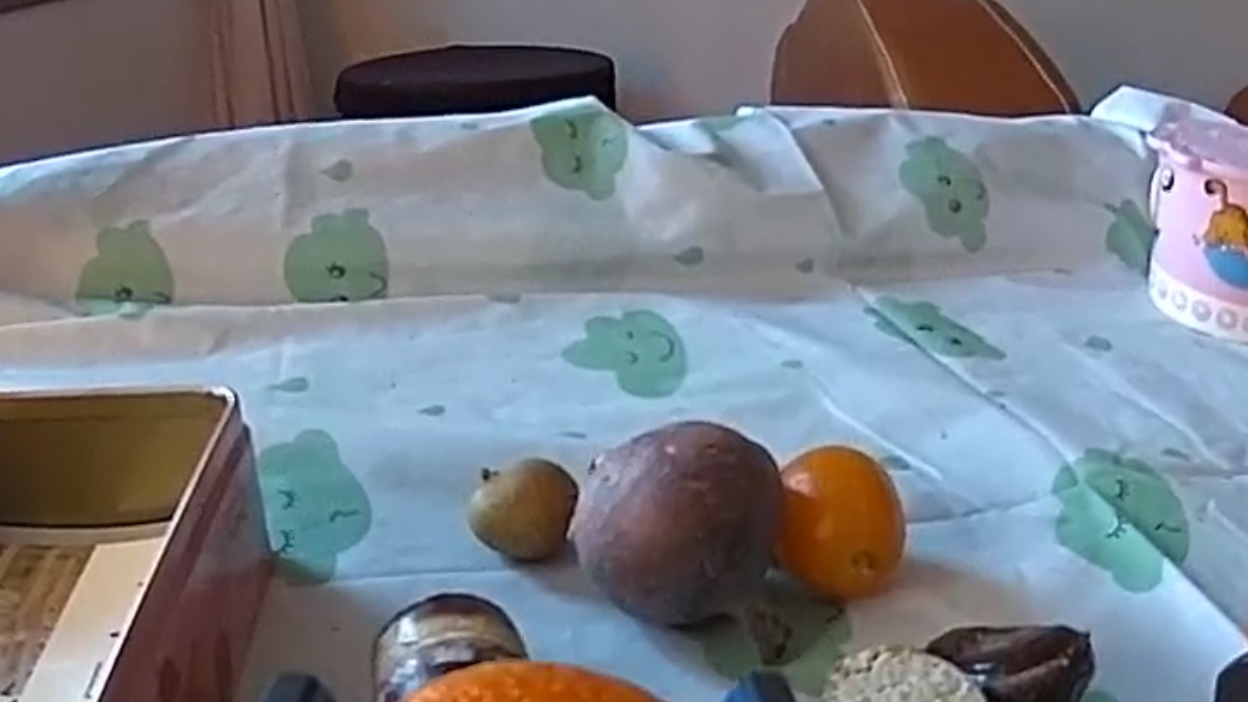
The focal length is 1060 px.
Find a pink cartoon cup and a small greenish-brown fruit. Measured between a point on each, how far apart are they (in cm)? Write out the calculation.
Pink cartoon cup: pixel (1241, 206), depth ≈ 36.7 cm
Small greenish-brown fruit: pixel (523, 509), depth ≈ 26.1 cm
Offset across the image ≈ 32.7 cm
Depth offset = 36.7 − 26.1 = 10.6 cm
Distance = √(offset across the image² + depth offset²) = √(32.7² + 10.6²) = 34.4 cm
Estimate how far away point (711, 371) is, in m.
0.363
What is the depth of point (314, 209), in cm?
43.3
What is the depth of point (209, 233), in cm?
42.3
